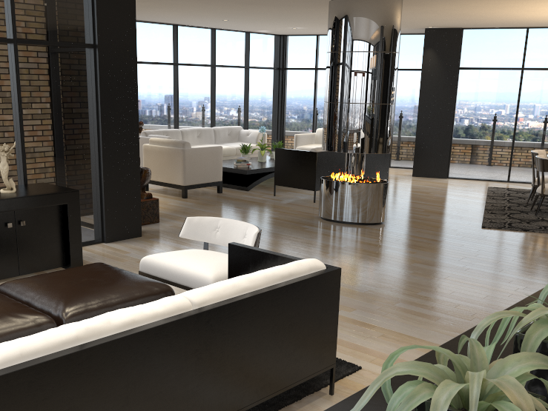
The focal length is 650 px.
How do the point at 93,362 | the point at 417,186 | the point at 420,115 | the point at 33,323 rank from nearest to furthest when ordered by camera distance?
the point at 93,362
the point at 33,323
the point at 417,186
the point at 420,115

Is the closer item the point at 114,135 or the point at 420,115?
the point at 114,135

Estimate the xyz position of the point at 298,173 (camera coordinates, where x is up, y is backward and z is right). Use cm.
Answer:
(47, -998, 36)

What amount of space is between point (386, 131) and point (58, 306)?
17.7 ft

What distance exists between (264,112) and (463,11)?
18.9ft

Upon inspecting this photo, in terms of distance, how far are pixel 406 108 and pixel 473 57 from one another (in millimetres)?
2001

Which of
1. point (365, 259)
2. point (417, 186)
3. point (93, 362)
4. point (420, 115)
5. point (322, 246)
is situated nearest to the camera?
point (93, 362)

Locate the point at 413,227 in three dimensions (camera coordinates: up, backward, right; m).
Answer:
(-0.28, -8.25, 1.73)

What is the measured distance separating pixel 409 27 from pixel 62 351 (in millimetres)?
11396

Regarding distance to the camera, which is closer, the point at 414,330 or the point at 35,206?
the point at 414,330

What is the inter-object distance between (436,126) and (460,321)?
835 cm

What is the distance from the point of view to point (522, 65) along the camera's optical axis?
40.0ft

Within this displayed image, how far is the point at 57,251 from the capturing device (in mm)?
5878

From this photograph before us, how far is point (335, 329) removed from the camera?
11.7 feet

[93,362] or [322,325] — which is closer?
[93,362]

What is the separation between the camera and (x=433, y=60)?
12609mm

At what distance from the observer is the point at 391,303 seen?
527cm

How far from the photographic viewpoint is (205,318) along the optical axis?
2767 millimetres

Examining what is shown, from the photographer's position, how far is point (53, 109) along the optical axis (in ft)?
21.2

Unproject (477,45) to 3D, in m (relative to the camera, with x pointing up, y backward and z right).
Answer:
(2.88, -12.43, 3.68)

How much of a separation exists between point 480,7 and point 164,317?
7.95 meters

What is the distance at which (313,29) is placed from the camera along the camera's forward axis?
1316cm

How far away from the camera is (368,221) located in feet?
27.2
